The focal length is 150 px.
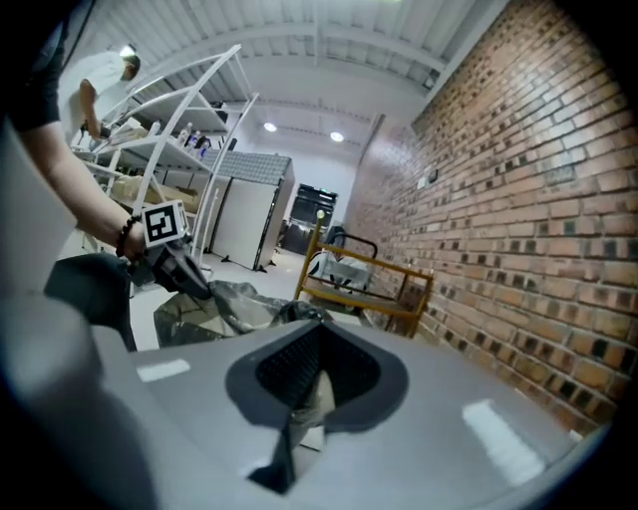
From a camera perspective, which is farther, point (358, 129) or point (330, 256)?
point (358, 129)

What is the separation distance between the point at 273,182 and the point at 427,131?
2.05m

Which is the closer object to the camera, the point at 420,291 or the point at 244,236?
the point at 420,291

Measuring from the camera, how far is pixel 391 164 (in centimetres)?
195.8

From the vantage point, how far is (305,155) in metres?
5.09

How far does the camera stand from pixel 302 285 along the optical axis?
0.69m

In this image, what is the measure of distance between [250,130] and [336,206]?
4.41 metres

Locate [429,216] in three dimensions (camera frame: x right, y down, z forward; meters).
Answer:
(0.755, -0.221, 0.912)

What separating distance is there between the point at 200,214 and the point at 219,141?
3.88 meters

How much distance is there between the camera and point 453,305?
0.54 metres

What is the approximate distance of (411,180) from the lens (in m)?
1.27

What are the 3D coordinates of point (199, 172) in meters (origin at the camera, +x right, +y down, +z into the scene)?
(-1.167, -0.726, 1.127)

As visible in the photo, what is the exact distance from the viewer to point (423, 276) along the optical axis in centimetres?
69.4

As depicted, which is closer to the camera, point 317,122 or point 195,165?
point 195,165

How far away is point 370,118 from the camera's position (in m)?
3.55

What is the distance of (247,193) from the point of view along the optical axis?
7.120 feet

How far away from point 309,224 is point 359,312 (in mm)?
4062

